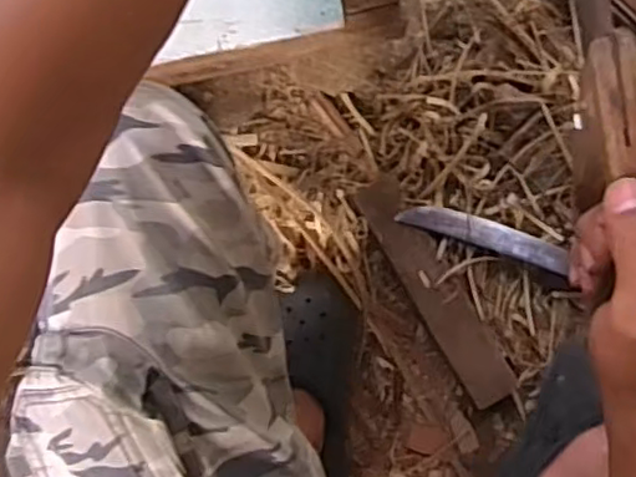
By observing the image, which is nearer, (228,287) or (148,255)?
(148,255)

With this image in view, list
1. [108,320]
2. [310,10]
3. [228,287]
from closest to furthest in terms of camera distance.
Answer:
1. [108,320]
2. [228,287]
3. [310,10]

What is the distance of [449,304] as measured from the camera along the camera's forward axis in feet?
2.840

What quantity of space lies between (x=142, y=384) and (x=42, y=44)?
9.45 inches

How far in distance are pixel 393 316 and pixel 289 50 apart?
1.072 ft

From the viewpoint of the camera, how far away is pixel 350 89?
36.55 inches

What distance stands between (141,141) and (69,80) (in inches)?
7.74

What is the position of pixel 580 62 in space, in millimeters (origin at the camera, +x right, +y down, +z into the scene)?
(289, -193, 846)

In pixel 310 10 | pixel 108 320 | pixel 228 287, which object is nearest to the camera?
pixel 108 320

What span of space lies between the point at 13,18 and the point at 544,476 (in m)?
0.644

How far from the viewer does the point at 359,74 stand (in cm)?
92.4

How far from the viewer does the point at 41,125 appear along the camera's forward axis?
237 mm

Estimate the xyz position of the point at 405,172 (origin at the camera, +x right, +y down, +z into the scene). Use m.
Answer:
(0.103, -0.078, 0.912)

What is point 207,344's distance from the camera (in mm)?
459

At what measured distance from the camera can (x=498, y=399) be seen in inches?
33.45

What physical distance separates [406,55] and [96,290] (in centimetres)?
60.1

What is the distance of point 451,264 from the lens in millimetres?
876

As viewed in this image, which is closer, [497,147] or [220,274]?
[220,274]

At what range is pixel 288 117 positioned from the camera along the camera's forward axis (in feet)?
3.080

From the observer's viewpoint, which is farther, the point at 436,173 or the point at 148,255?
the point at 436,173

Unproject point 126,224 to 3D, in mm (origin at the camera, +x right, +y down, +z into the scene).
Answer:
(-108, -8, 431)

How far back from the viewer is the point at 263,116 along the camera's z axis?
36.82 inches
